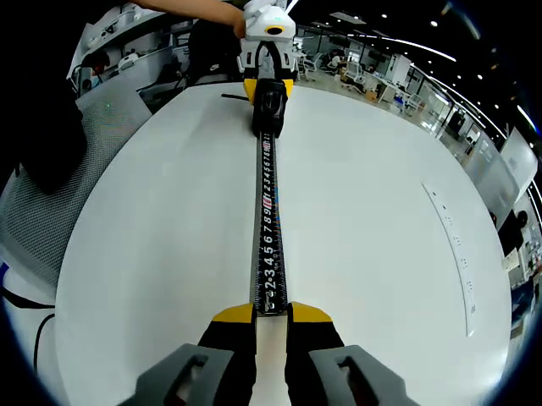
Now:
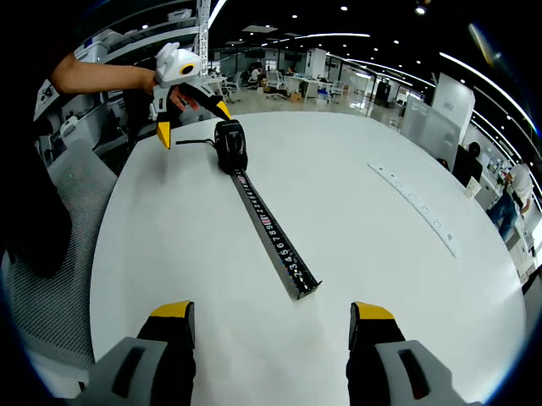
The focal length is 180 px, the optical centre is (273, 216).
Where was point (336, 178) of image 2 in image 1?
[381, 184]
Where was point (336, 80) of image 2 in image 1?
[414, 93]
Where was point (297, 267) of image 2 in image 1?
[274, 276]
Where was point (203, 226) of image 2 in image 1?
[200, 184]
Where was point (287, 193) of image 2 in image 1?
[314, 178]
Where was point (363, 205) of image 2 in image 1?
[400, 228]
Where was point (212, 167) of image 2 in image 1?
[244, 126]
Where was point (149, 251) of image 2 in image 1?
[138, 193]
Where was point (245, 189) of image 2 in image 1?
[264, 157]
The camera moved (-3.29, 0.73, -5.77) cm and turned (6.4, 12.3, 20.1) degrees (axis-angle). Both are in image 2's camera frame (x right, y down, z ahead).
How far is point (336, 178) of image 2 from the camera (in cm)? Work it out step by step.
In image 1: (381, 184)
Lens distortion: too large to triangulate
Estimated depth ≈ 31.9 cm
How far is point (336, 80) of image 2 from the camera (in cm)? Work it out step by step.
In image 1: (414, 93)
Lens distortion: too large to triangulate
Estimated depth ≈ 387.7 cm
